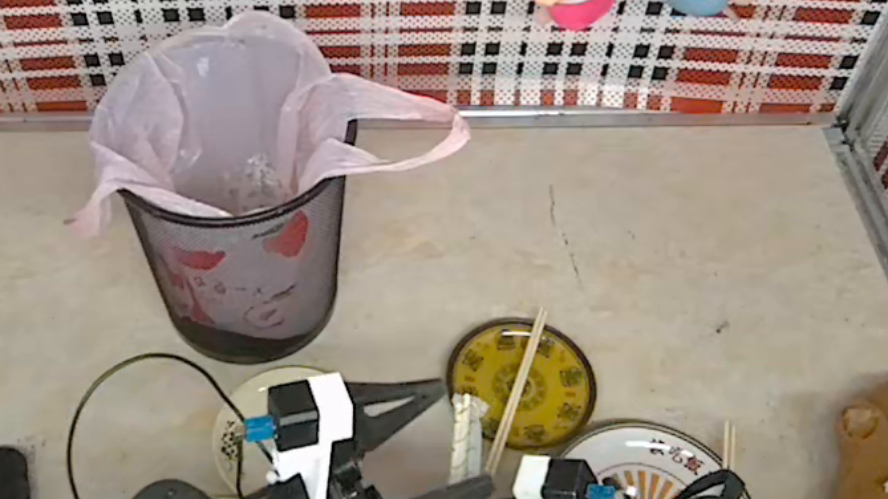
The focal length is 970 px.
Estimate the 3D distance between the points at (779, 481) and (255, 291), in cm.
54.2
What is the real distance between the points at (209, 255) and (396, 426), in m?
0.25
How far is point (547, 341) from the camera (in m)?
1.01
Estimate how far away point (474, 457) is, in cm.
66.3
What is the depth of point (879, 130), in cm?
123.3
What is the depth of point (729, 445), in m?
0.92
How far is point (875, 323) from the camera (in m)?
1.04
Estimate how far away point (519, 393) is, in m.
0.97
